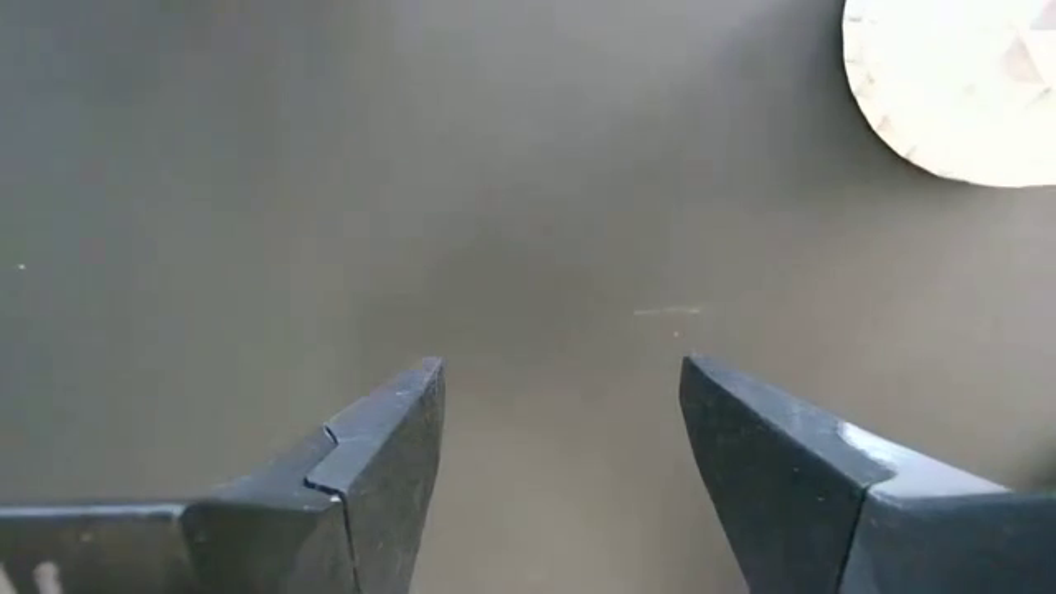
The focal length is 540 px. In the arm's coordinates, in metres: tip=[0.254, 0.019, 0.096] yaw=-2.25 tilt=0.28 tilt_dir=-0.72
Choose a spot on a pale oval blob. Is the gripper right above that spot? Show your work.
Pale oval blob: pixel (947, 58)
Spot straight below the gripper: (551, 323)
Gap right in the picture ~ 0.126 m
Gap up in the picture ~ 0.090 m
Picture right, in the arm's axes = (cos(yaw), sin(yaw)) = (cos(-2.25), sin(-2.25)) = (-0.628, -0.778)
Picture up, in the arm's axes = (-sin(yaw), cos(yaw)) = (0.778, -0.628)
Move = gap right * picture right + gap up * picture up = 0.126 * (-0.628, -0.778) + 0.090 * (0.778, -0.628) = (-0.009, -0.155) m
Target = tip + move = (0.254, 0.019) + (-0.009, -0.155) = (0.245, -0.136) m
Distance to move = sqrt((-0.009)**2 + (-0.155)**2) = 0.155 m
Lined up (within 0.02 m)? 0.155 >= 0.02, so no
